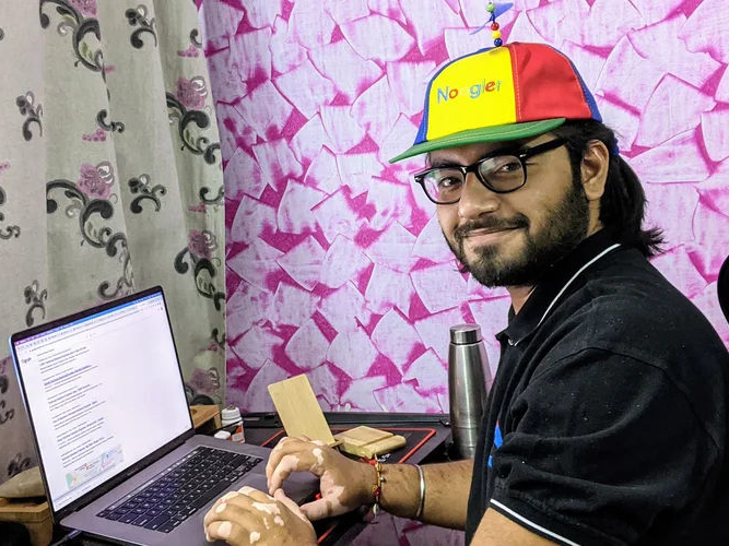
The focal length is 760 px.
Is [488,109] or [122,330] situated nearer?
[488,109]

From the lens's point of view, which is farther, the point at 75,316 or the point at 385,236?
the point at 385,236

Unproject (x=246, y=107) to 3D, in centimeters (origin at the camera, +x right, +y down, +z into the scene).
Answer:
(-31, -43, 198)

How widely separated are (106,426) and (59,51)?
808 millimetres

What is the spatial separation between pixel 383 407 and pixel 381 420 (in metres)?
0.25

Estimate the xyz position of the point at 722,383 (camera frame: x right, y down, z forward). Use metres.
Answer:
(0.41, 0.13, 0.87)

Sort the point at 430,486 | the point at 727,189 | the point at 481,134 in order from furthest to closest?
the point at 727,189
the point at 430,486
the point at 481,134

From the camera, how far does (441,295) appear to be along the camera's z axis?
185 cm

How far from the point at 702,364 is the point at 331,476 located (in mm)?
612

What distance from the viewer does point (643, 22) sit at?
158cm

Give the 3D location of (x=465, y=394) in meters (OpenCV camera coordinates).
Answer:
(0.20, 0.24, 1.54)

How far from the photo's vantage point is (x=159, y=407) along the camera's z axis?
56.7 inches

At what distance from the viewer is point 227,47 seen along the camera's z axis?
1.98 meters

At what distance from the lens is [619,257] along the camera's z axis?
1.09 meters

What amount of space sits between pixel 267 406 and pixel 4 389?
79 centimetres

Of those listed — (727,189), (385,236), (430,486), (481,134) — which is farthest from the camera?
(385,236)

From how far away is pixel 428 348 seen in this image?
1.89 meters

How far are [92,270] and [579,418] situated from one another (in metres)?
1.17

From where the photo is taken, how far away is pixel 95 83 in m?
1.66

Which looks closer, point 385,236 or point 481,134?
point 481,134

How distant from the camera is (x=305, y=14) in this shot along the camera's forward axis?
1866 millimetres

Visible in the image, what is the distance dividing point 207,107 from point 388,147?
0.47 meters

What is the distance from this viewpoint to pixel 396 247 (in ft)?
6.14
